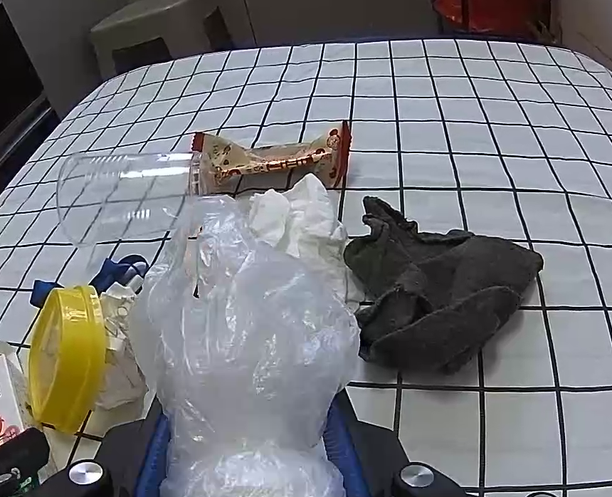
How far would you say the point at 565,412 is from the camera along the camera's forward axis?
163mm

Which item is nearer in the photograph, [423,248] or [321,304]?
[321,304]

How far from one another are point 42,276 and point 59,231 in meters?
0.051

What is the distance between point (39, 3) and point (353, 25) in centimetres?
81.2

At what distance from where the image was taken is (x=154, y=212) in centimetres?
30.7

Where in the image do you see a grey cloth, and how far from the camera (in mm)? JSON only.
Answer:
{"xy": [440, 289], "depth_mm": 193}

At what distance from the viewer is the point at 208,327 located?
101 mm

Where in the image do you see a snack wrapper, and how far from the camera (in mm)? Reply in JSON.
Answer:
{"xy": [269, 159], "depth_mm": 310}

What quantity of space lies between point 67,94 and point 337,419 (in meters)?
1.056

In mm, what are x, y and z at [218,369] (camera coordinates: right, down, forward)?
(-20, 27, 95)

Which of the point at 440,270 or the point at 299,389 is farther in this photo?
the point at 440,270

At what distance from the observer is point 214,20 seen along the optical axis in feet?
3.224

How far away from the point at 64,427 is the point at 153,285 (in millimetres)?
117

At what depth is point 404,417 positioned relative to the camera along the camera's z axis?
0.177 metres

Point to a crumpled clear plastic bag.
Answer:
(248, 368)

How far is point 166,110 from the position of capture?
1.452 ft

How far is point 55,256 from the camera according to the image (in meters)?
0.295

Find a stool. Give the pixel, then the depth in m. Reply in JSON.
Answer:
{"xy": [163, 19], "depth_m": 0.846}

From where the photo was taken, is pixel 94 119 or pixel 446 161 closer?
pixel 446 161

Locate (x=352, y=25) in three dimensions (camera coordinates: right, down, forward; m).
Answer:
(0.146, -0.625, 1.117)

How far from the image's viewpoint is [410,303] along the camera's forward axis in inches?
7.22
